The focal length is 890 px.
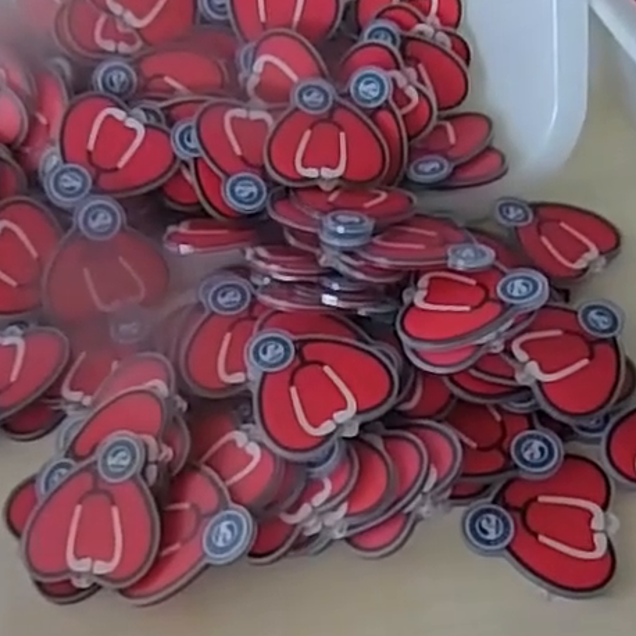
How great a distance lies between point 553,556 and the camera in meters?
0.302

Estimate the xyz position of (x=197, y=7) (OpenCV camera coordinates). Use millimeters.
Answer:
(-54, -139, 399)

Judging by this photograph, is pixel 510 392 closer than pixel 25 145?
Yes

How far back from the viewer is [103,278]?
37.4cm

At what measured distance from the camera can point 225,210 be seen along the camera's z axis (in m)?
0.370

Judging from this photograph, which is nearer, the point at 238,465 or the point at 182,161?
the point at 238,465

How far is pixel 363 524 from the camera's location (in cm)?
30.4

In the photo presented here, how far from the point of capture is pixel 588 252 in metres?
0.373

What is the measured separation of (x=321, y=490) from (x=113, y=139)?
0.176 meters

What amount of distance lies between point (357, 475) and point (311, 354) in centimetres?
4.9

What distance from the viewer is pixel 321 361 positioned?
32.7 centimetres

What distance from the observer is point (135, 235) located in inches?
14.83

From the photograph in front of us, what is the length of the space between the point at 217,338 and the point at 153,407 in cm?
3.7

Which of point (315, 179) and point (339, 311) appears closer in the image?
point (339, 311)

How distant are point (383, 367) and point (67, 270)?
141mm

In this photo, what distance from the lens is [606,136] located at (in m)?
0.414

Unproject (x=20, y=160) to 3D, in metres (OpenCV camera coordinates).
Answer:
(-0.130, -0.069, 0.390)

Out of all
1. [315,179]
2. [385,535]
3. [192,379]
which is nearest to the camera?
[385,535]

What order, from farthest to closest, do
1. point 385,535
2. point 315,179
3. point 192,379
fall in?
1. point 315,179
2. point 192,379
3. point 385,535

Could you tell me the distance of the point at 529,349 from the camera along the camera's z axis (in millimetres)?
327

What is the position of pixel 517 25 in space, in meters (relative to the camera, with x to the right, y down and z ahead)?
(0.087, -0.128, 0.386)

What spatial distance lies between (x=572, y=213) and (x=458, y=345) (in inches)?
4.10

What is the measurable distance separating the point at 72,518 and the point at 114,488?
0.018m
